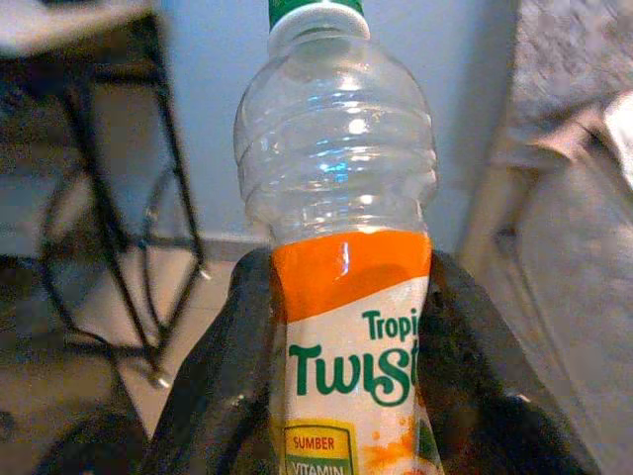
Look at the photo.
Q: depth from camera for the empty bottle at x=341, y=198
Answer in centimetres. Reply in plain English.
A: The distance between the camera and the empty bottle at x=341, y=198 comes out to 8 centimetres.
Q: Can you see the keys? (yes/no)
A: no
Q: What's the 3D distance the point at x=433, y=151 to the point at x=581, y=41? Answer in centimetres. Reply in plain English.
A: Straight-line distance, the point at x=433, y=151 to the point at x=581, y=41: 66 centimetres.
